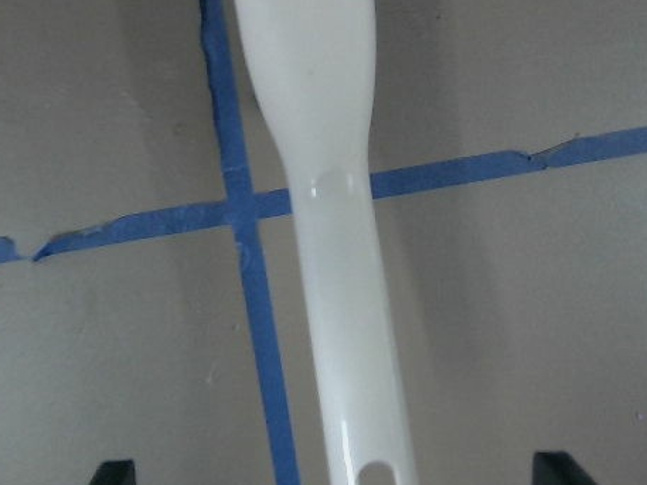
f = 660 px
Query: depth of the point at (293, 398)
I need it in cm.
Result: 26.4 cm.
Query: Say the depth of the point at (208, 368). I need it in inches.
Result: 10.1 in.
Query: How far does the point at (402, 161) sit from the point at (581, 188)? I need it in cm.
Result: 7.0 cm.
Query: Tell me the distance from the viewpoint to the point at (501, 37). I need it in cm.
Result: 23.9 cm.
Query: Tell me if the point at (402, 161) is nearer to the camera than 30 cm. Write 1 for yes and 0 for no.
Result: 1
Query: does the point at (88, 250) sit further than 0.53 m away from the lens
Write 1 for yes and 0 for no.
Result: 0
